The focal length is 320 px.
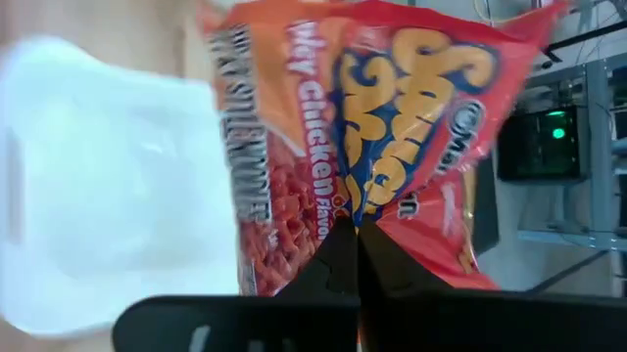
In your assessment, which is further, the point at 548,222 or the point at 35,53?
the point at 548,222

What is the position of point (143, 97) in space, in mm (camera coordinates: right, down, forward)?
(-135, -63, 243)

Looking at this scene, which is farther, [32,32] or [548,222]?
[548,222]

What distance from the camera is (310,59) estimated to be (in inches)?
3.90

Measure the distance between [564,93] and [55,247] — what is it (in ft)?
9.340

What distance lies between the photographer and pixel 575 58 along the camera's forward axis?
232.4 centimetres

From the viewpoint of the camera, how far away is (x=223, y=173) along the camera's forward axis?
0.906ft

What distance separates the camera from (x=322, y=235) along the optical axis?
0.339ft

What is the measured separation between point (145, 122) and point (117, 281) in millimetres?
119

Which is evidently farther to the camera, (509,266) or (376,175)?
(509,266)

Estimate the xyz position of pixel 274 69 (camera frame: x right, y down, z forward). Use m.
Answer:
(-0.013, -0.034, 0.099)

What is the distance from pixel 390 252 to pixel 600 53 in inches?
116.60

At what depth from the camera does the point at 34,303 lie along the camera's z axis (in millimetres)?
202

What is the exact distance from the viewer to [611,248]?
2106 mm

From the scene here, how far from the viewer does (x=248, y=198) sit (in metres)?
0.106

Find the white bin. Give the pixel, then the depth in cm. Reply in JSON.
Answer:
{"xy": [108, 176], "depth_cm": 22.5}

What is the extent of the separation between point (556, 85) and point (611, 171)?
0.687 metres

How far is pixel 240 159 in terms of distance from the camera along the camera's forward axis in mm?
104
